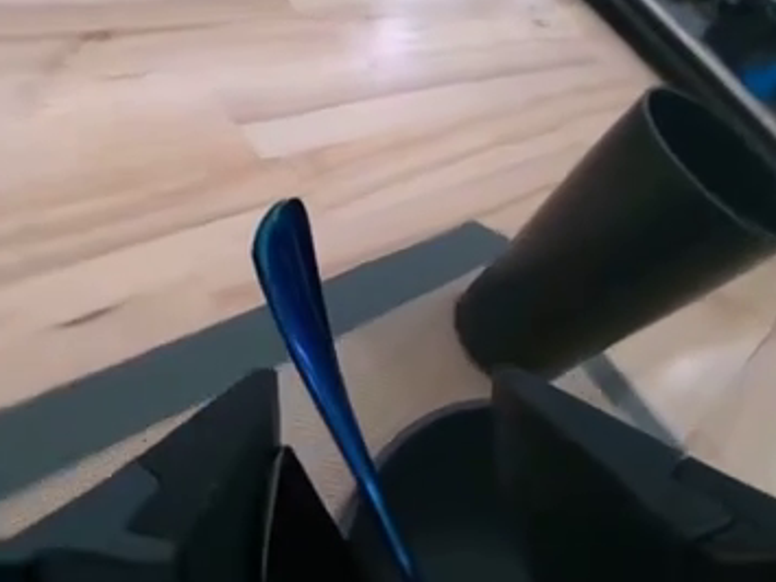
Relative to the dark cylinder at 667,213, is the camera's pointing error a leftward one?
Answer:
yes
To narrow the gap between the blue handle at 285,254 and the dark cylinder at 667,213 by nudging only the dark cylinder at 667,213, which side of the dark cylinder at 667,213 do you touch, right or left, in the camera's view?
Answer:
right
